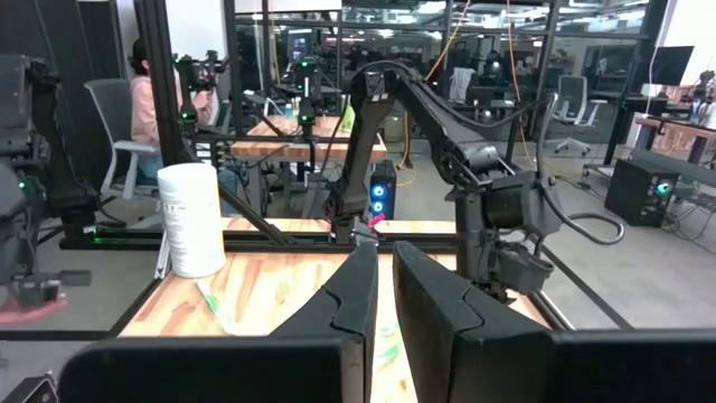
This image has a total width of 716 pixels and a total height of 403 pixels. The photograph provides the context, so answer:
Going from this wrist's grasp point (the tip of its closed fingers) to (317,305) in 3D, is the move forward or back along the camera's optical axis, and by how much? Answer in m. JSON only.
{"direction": "back", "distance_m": 0.040}

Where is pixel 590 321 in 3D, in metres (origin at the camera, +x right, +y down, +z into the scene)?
(1.163, 0.601, 1.775)

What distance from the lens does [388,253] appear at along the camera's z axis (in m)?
0.852

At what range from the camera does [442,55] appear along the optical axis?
162.10 inches

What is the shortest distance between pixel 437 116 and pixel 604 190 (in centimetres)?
375.0

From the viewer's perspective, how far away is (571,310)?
185.5cm

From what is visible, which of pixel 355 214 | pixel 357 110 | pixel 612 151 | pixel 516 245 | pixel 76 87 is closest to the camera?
pixel 516 245

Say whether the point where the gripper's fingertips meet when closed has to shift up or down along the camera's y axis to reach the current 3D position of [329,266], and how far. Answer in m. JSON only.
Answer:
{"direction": "down", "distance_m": 0.128}

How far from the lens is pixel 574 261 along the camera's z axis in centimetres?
232.6

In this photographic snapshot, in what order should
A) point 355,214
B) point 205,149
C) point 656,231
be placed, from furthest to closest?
point 656,231 → point 205,149 → point 355,214

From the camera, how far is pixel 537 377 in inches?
1.60

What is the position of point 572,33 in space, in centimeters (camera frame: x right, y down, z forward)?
(259.6, -197.5, 428.5)

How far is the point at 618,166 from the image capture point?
306.7 centimetres

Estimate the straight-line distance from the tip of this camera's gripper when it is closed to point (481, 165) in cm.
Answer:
40.5

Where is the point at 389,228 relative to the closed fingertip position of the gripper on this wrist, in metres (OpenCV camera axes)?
(0.082, 0.056, 0.825)

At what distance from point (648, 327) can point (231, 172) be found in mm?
2235

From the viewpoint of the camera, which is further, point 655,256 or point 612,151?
point 612,151

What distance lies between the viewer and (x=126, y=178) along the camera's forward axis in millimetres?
2215

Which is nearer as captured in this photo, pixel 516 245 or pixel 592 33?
pixel 516 245

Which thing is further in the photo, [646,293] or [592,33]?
[592,33]

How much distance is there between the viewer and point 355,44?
4.257 metres

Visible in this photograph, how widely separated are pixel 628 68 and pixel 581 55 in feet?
2.009

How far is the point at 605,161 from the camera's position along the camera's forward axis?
3951 millimetres

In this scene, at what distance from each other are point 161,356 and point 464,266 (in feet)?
1.542

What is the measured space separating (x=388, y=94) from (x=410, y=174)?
10.892 feet

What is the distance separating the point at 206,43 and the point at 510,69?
3403 mm

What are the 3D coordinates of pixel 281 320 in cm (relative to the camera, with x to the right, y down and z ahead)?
(-12.4, 20.8, 62.5)
